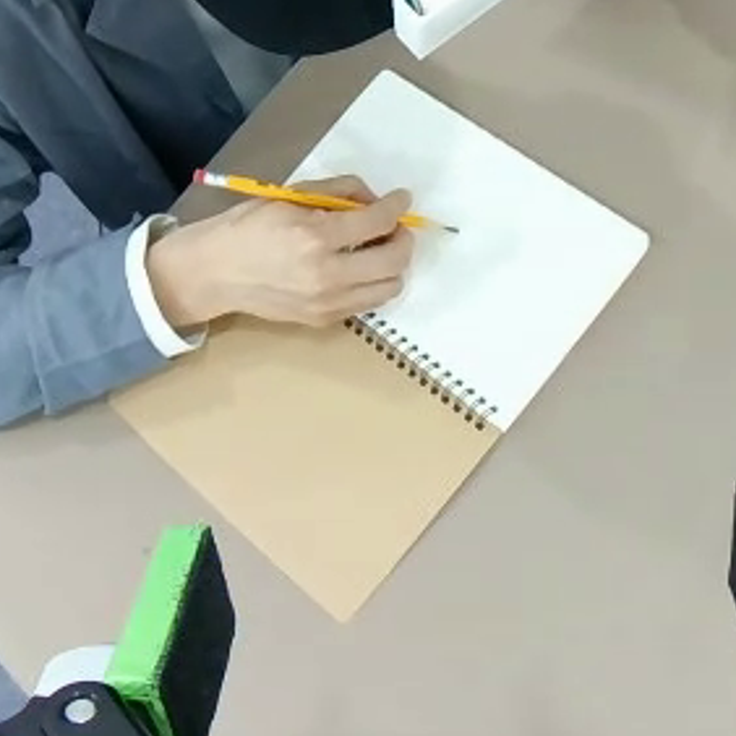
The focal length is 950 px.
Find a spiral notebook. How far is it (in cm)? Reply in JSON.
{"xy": [335, 437], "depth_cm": 53.8}
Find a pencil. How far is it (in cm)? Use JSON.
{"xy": [244, 186], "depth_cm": 53.1}
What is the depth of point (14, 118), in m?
0.578
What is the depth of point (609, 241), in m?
0.544
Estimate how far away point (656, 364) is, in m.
0.516
